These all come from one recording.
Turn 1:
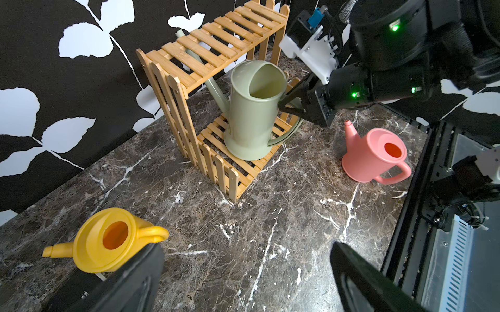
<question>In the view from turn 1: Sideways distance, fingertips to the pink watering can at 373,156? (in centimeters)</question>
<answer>right 30.6</answer>
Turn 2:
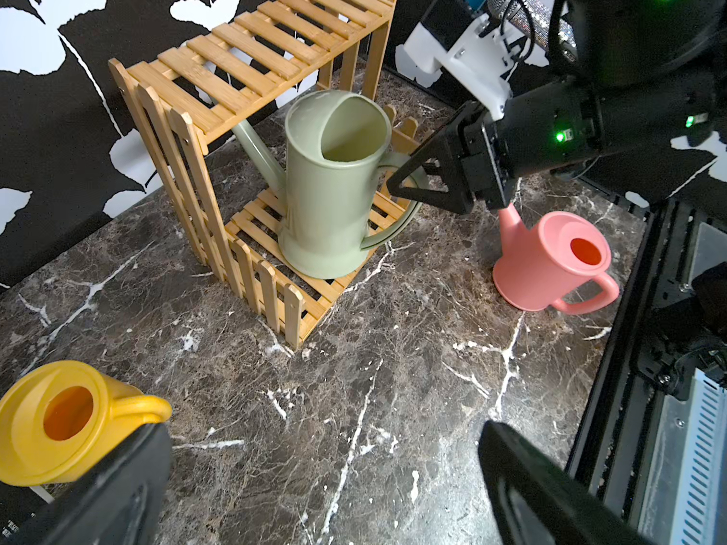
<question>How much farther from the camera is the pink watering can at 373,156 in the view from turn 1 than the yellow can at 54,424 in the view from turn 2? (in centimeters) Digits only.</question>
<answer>12.9</answer>
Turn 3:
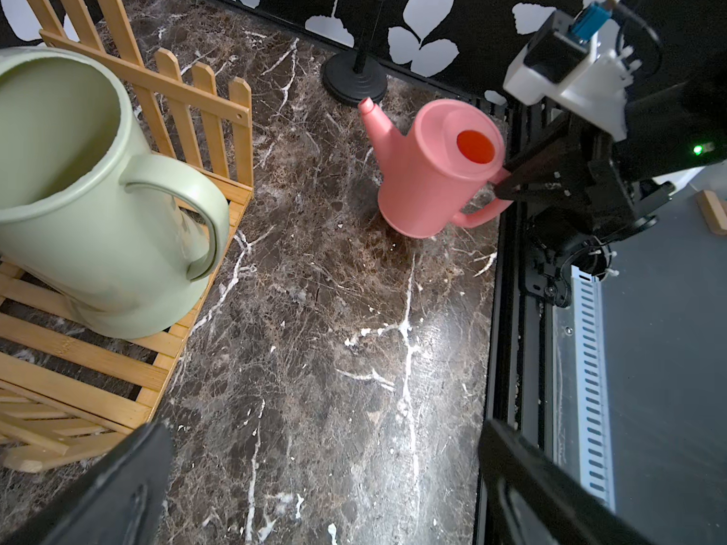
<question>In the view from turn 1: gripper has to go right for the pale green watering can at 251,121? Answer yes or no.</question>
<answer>Yes.</answer>
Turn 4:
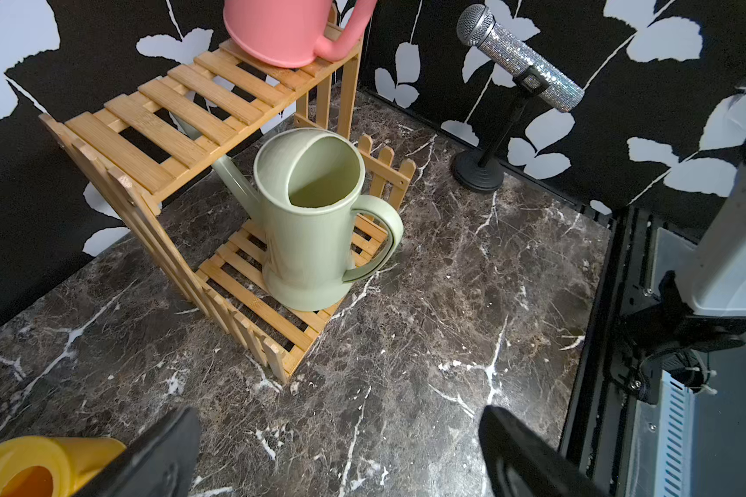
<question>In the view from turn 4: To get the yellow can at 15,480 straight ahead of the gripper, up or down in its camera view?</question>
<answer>down</answer>
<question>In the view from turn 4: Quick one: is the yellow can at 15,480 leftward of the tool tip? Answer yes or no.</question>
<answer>Yes.</answer>
